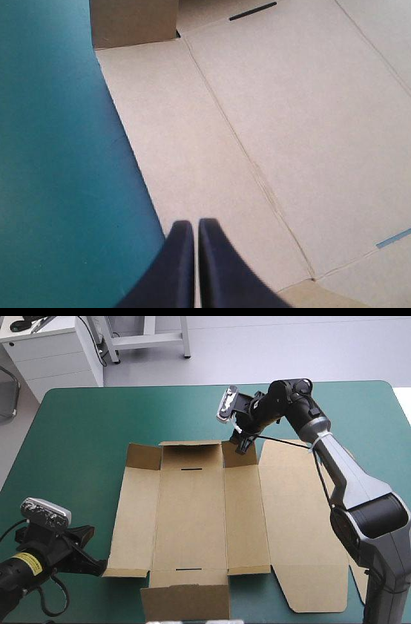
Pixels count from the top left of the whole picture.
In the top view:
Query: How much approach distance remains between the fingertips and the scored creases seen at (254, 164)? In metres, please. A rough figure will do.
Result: 0.21
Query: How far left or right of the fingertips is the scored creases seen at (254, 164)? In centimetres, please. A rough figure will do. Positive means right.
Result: 6
